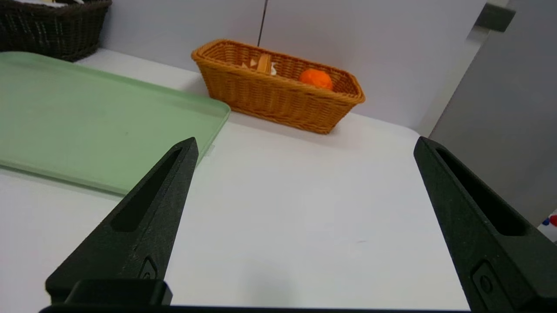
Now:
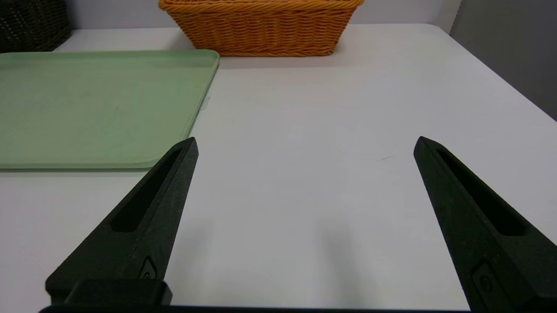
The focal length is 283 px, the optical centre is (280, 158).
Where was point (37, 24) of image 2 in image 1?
[72, 38]
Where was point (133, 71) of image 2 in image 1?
[149, 102]
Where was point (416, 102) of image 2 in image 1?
[393, 196]
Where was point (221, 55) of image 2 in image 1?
[232, 110]
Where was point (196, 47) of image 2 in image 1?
[210, 96]
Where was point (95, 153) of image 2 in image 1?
[98, 172]
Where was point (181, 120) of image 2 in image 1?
hidden
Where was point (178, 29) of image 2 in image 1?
[198, 76]
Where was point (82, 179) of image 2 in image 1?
[80, 194]
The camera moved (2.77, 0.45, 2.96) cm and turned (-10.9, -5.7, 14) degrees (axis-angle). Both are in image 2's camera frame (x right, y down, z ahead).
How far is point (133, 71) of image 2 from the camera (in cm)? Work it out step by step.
Match in image 1: (149, 102)
Lens distortion: small
With the camera's turn undone = (149, 102) rotated by (10.9, 5.7, -14) degrees = (161, 78)
Shift in x = 161 - 133 = 28 px
Pixels from centre = 161 - 280 = -119 px
Depth = (focal length × move right - pixels from centre × move ahead) / shift = (283 × 2.77 - (-119) × 2.96) / 28 = (783.91 - (-352.24)) / 28 = 1136.15 / 28 = 40.6 cm
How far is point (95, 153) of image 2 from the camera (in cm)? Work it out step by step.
Match in image 1: (98, 172)
Lens distortion: small
With the camera's turn undone = (98, 172) rotated by (10.9, 5.7, -14) degrees = (138, 157)
Shift in x = 138 - 95 = 43 px
Pixels from centre = 138 - 280 = -142 px
Depth = (focal length × move right - pixels from centre × move ahead) / shift = (283 × 2.77 - (-142) × 2.96) / 43 = (783.91 - (-420.32)) / 43 = 1204.23 / 43 = 28.0 cm
